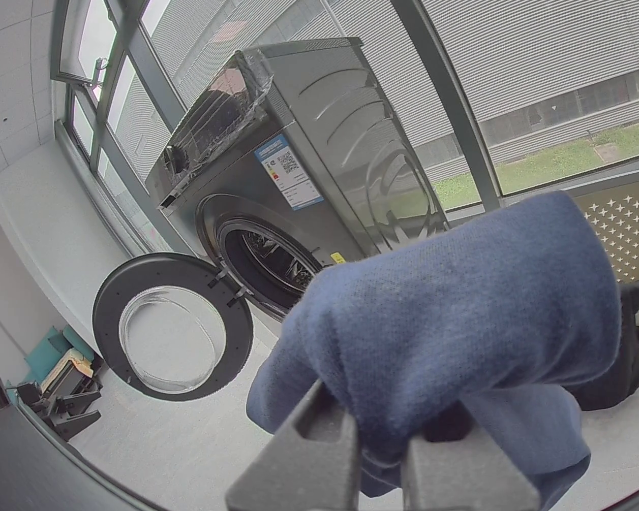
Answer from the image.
the spot at (207, 163) camera depth = 447 millimetres
the spot at (501, 141) depth value = 795 millimetres
distance camera to the spot at (213, 251) = 738 millimetres
the spot at (497, 136) depth = 790 millimetres
est. distance the spot at (497, 136) to the spot at (213, 251) = 1070 millimetres
distance camera to the spot at (170, 94) = 1427 millimetres
further back: the spot at (210, 278) or the spot at (440, 191) = the spot at (440, 191)
